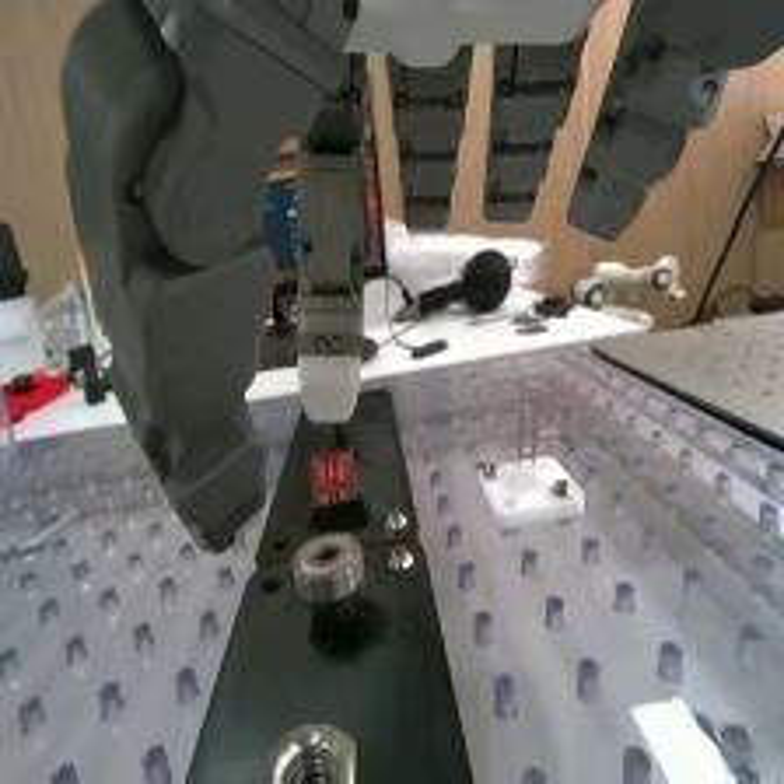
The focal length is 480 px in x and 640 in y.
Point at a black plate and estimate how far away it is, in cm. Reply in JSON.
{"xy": [376, 673], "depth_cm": 13.4}
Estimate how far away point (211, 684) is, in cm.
15.2
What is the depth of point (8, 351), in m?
1.12
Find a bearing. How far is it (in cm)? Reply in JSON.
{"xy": [327, 565], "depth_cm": 15.2}
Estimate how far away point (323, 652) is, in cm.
14.3
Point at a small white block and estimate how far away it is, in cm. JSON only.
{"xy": [530, 491], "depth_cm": 21.1}
